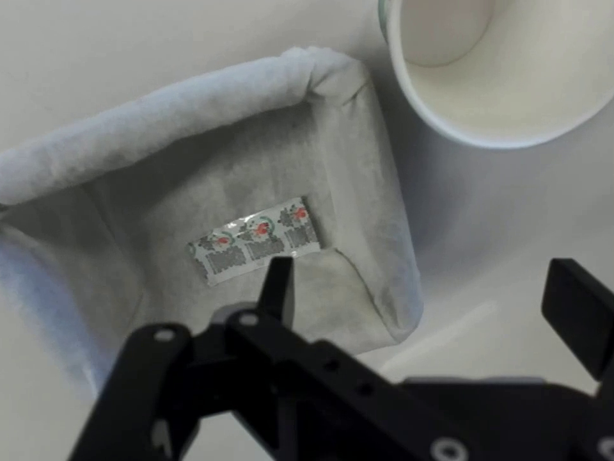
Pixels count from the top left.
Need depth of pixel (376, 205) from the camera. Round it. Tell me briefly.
Depth: 20 centimeters.

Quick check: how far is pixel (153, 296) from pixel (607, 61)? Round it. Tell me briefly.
Approximately 26 centimeters.

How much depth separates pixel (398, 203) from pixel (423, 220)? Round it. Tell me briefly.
Roughly 10 centimeters.

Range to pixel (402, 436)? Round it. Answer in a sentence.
It's roughly 7 centimeters from the lens.

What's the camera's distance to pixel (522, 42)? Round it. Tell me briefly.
21 centimeters.

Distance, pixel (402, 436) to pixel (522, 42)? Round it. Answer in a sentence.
I'd say 20 centimeters.

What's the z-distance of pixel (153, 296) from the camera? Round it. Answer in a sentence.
I'd estimate 29 centimeters.

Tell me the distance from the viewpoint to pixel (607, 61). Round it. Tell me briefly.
Roughly 16 centimeters.

